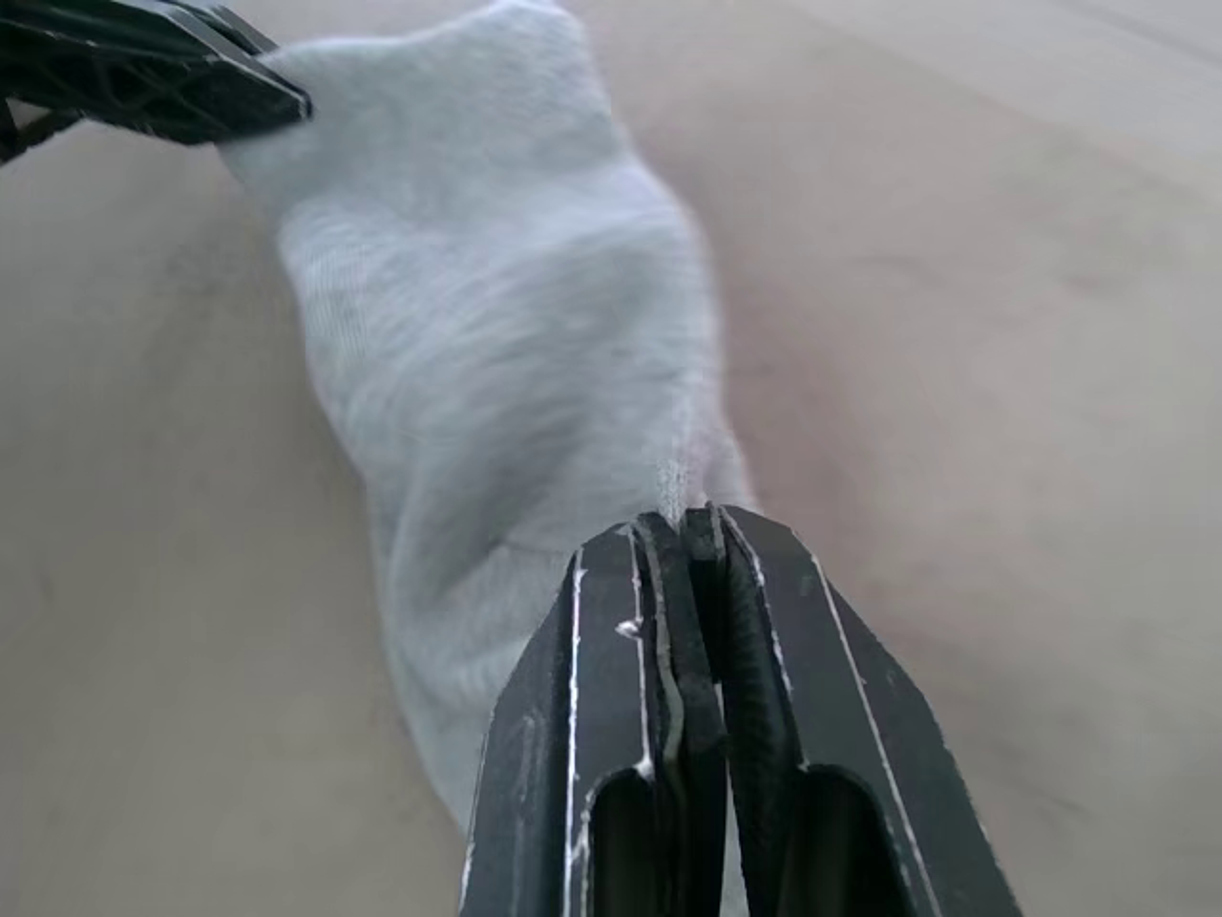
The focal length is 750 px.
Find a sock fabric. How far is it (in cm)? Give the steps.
Location: (499, 276)
Edges: (346, 447), (716, 327)
Apparent span = √((716 − 346)² + (447 − 327)²) = 389 px
Real span ≈ 7.2 cm
Distance = focal length × real span / apparent span = 750 × 7.2 / 389 = 13.9 cm
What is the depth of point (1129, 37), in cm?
15.7
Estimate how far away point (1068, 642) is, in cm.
11.0
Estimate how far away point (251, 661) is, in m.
0.144
